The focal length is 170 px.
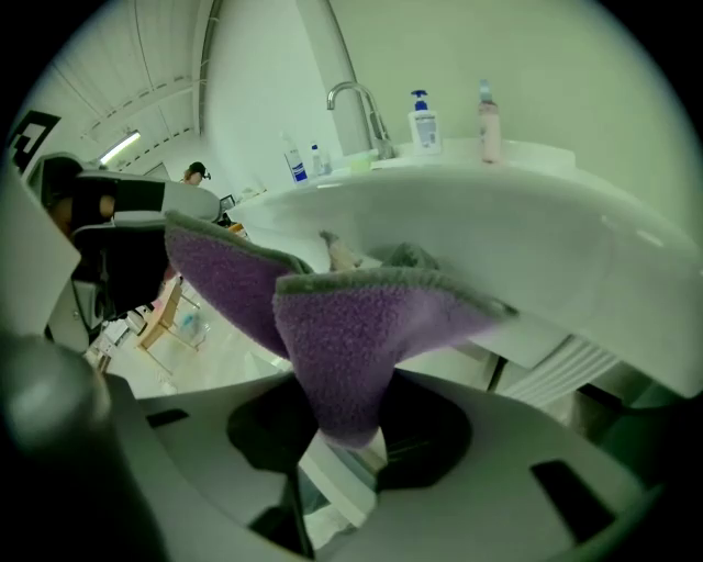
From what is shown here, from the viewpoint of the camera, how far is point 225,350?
1.033m

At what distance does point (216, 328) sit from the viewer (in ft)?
4.057

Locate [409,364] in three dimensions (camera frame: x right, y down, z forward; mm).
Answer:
(91, 135, 249)

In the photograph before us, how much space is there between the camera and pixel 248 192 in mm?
1543

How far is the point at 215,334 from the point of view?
3.896ft

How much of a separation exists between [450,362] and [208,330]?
1.868m

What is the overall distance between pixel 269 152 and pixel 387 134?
985 mm

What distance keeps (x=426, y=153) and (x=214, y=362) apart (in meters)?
1.662

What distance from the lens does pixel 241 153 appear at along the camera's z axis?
1.134 metres

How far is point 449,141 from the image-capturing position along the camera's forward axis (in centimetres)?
32.4

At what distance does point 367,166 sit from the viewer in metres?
0.441

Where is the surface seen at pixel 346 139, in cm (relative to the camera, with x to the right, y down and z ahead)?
(-3.1, -61.4, 58.1)

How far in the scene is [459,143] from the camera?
1.009 ft

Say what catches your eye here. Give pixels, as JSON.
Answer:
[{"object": "sink", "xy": [527, 253]}, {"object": "cloth", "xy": [330, 339]}]

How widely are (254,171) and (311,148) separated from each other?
1038mm
